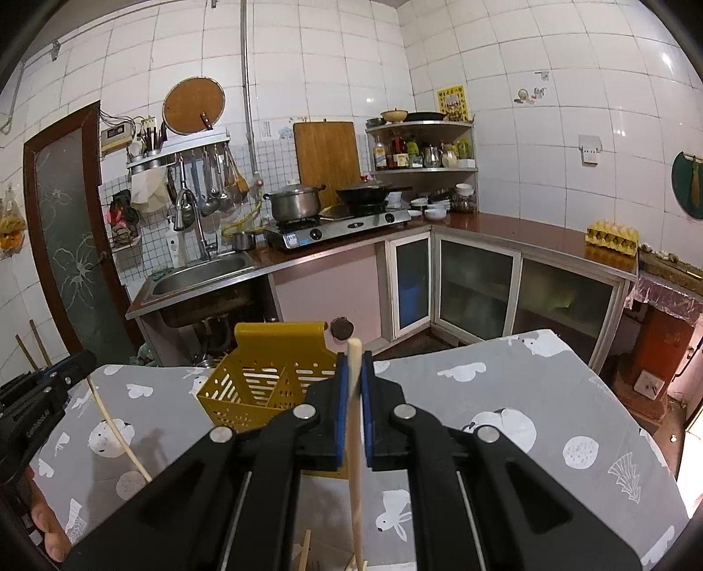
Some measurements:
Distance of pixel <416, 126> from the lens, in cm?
About 151.1 centimeters.
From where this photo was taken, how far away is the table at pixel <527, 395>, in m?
The depth is 0.315 meters.
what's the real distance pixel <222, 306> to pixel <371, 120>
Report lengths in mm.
It comes to 1532 millimeters.
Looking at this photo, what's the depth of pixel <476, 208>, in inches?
67.4 inches, roughly.
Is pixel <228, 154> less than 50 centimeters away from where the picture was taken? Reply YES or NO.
NO
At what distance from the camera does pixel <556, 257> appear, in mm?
About 854 millimeters from the camera.
